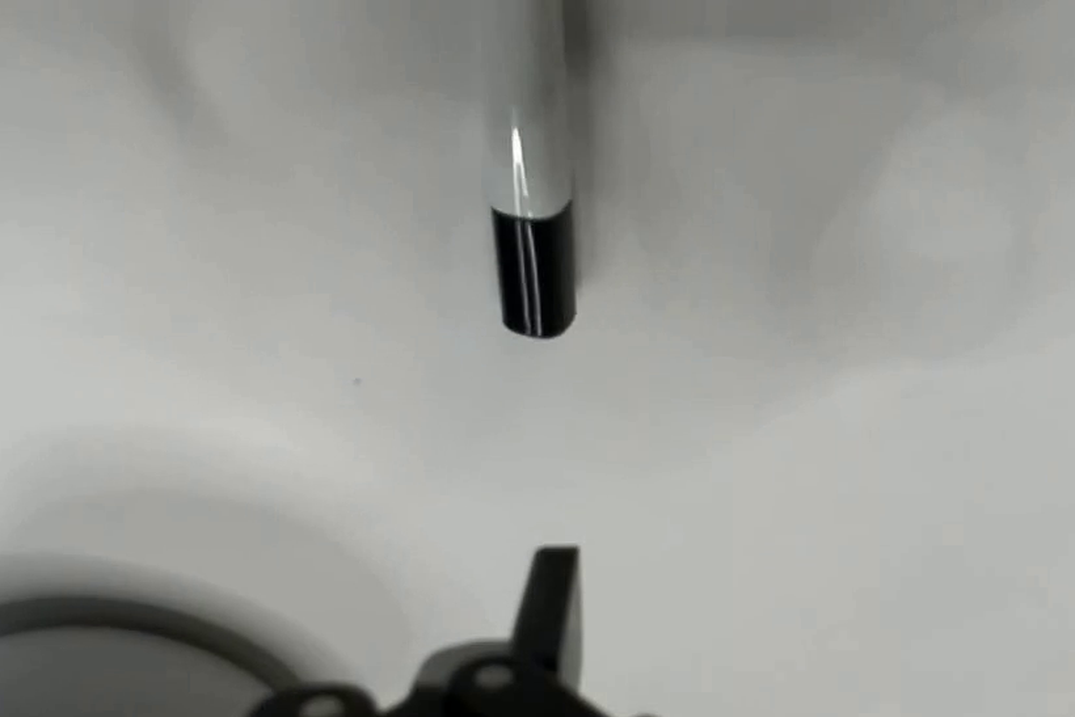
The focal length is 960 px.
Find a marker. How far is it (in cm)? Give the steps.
Pixel: (528, 168)
Opposite edges: (484, 170), (570, 166)
Size in pixels = √((570 - 484)² + (170 - 166)²) = 86 px
True size ≈ 2.1 cm
Depth = focal length × true size / size in pixels = 960 × 2.1 / 86 = 23.4 cm
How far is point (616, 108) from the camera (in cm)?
22.3
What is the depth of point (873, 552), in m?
0.343
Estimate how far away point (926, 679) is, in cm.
40.6
